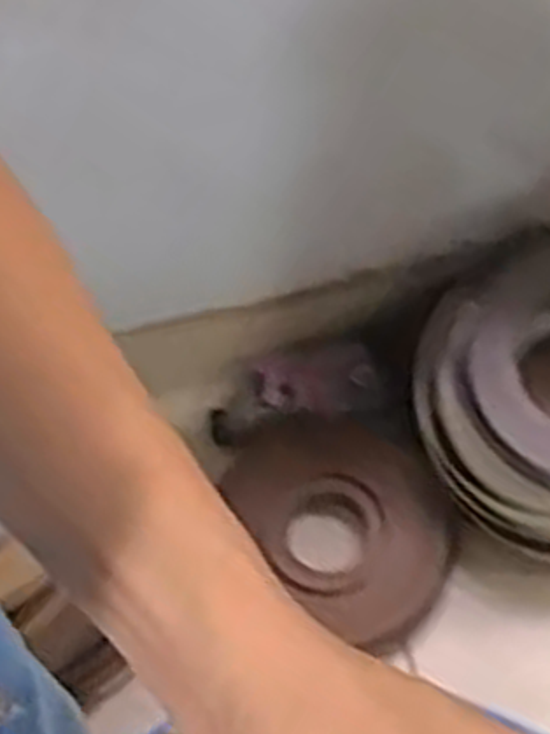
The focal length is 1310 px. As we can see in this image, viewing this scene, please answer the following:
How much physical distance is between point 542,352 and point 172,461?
1213mm

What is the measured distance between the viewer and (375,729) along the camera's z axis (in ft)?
1.035

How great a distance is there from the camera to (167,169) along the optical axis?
46.10 inches

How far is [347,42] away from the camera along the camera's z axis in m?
1.086

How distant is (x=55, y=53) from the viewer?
3.329 ft

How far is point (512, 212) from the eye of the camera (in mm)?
1370

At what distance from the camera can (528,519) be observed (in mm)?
1375

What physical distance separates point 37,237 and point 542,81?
0.844 metres

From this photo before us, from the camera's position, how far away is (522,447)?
1341 millimetres

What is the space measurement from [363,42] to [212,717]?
2.732 feet

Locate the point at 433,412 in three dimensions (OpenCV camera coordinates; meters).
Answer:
(0.174, 0.051, 1.434)

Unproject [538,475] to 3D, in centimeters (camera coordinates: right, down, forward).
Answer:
(27.3, 11.2, 134.0)

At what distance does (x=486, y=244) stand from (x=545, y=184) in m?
0.135

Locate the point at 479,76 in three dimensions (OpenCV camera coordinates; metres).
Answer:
(0.175, -0.246, 1.156)

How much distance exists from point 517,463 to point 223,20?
0.557m

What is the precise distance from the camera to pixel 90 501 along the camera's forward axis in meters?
0.379

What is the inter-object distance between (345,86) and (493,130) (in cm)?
16.9

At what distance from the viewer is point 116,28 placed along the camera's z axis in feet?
3.333
